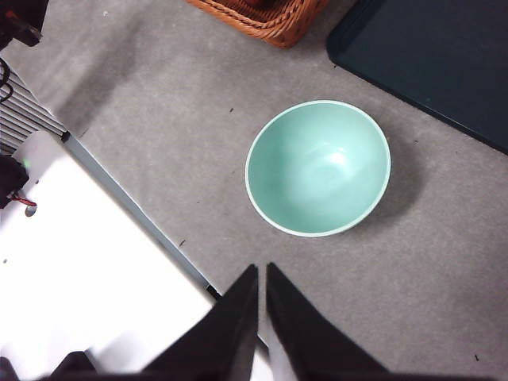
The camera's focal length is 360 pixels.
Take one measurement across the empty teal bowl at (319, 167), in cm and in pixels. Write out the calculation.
Actual span ≈ 11.7 cm
Edge pixels: (245, 168), (390, 168)
Apparent span = 390 − 245 = 145 px
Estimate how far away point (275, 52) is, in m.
0.412
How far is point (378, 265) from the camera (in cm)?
30.5
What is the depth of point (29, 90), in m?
0.542
